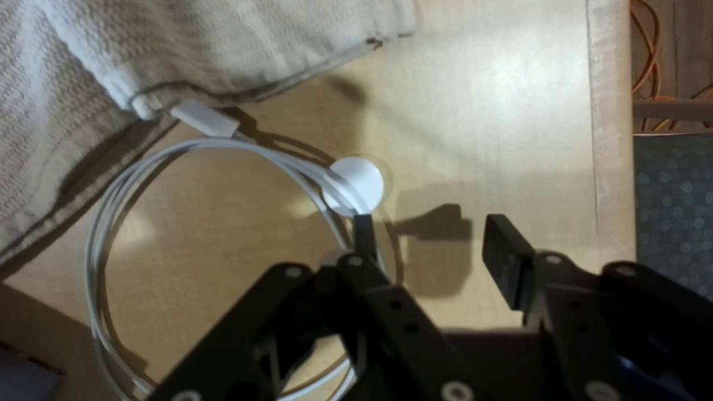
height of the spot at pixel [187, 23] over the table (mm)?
19

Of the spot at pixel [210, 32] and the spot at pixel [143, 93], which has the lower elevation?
spot at pixel [210, 32]

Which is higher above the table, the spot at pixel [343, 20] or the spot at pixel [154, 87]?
spot at pixel [154, 87]

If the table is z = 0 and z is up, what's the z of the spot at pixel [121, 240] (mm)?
0

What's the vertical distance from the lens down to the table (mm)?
188

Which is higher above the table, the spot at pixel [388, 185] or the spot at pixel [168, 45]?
spot at pixel [168, 45]

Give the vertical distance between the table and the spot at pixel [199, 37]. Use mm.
18

